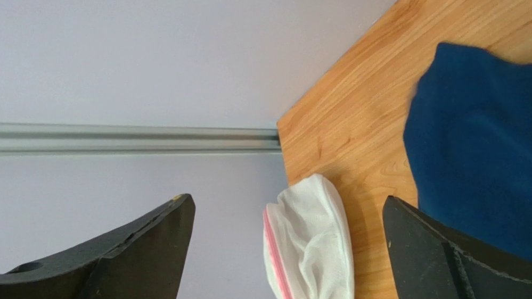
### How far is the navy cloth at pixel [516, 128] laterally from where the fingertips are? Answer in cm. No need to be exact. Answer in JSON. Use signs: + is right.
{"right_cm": 15}

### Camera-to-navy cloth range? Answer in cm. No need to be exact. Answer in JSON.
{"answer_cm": 22}

